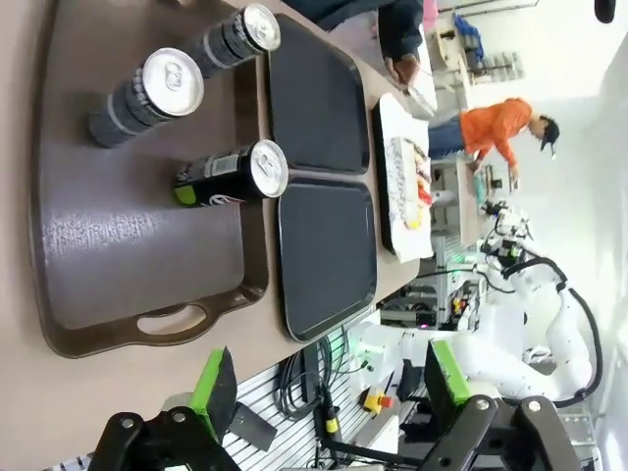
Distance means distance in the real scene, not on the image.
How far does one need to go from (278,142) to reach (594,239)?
12.529 feet

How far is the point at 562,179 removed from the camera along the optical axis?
3.010m

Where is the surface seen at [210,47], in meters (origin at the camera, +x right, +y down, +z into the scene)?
(-0.102, -0.191, 0.307)

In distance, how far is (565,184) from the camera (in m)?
3.005

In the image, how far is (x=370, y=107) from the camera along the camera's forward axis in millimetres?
819

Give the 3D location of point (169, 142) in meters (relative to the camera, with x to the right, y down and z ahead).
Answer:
(-0.155, -0.105, 0.351)

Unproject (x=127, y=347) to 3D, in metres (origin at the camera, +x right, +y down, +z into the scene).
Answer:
(-0.182, 0.105, 0.304)

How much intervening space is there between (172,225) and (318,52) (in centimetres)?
45.5

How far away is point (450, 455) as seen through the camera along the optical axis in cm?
7.4

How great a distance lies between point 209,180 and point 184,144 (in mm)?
86

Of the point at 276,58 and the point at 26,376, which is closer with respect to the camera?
the point at 26,376

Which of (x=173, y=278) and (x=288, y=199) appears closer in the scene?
(x=173, y=278)

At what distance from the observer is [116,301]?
0.974ft

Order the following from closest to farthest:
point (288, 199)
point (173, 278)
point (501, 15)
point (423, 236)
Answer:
point (173, 278) → point (288, 199) → point (423, 236) → point (501, 15)

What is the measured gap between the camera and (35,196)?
231 millimetres

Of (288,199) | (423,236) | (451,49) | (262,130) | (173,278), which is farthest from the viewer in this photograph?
(451,49)

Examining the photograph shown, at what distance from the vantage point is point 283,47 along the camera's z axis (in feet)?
1.712

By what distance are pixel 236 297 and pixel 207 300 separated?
4.3cm

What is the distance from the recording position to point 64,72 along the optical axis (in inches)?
9.51

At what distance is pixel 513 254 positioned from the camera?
39.11 inches

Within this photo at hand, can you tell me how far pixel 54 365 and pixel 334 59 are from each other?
0.691 m

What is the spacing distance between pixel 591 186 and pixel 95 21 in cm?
401.3

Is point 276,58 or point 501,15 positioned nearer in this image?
point 276,58
